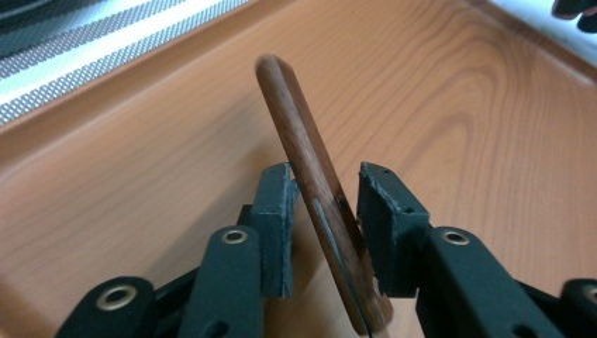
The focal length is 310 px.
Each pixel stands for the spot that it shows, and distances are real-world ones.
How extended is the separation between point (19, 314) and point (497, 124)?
24.9 cm

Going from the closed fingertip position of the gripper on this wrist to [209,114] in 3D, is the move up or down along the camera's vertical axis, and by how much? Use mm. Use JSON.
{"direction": "up", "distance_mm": 32}

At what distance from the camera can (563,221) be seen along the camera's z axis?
0.170 metres

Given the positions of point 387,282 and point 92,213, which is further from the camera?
point 92,213

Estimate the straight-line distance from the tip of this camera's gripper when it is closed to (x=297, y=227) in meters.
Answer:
0.017

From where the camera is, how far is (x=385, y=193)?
0.082 metres

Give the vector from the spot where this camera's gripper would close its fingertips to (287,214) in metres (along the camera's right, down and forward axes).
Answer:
(-0.012, 0.004, -0.035)

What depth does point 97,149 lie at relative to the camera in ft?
0.385

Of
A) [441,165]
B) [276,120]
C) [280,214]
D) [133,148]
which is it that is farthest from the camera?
[441,165]

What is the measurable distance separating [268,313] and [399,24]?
224 mm

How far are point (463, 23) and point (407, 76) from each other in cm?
12.1

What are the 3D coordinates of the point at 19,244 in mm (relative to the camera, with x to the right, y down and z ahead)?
(-87, 23, 95)

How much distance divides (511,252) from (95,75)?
21.4 centimetres

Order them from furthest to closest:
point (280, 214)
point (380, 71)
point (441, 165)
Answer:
point (380, 71) > point (441, 165) > point (280, 214)

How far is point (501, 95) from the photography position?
0.222 meters

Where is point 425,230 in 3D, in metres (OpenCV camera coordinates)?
(0.030, 0.015, 0.073)

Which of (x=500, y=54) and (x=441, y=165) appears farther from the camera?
(x=500, y=54)

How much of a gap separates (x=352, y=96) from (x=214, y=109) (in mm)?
78

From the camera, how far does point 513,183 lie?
0.174 metres

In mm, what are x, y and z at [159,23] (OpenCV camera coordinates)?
(-77, -81, 169)

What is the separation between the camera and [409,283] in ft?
0.251

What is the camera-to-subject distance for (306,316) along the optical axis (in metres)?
0.108

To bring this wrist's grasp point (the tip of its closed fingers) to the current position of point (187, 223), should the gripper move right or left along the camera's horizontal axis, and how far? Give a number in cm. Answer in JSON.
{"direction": "left", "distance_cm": 5.0}

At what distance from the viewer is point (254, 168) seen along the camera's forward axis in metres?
0.132

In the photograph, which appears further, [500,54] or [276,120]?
[500,54]

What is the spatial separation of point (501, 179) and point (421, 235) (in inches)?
5.24

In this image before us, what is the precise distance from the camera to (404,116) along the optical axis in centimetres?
17.9
